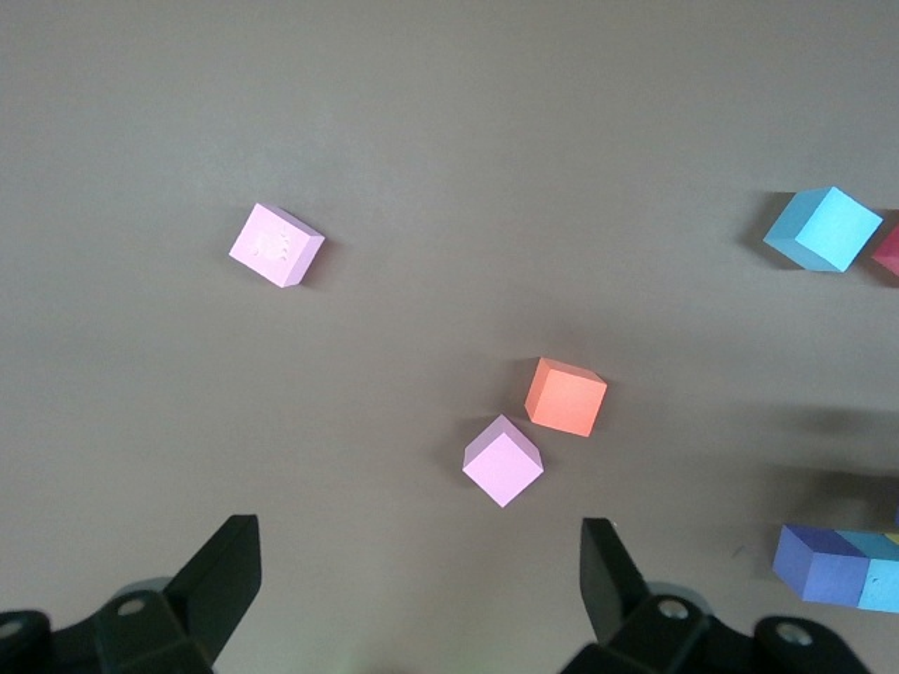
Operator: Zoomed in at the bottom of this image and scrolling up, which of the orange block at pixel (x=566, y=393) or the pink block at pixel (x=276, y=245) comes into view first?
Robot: the orange block
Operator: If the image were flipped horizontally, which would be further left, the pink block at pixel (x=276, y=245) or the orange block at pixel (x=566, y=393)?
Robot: the orange block
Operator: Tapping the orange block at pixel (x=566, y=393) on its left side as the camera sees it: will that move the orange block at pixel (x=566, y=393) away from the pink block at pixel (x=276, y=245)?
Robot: yes
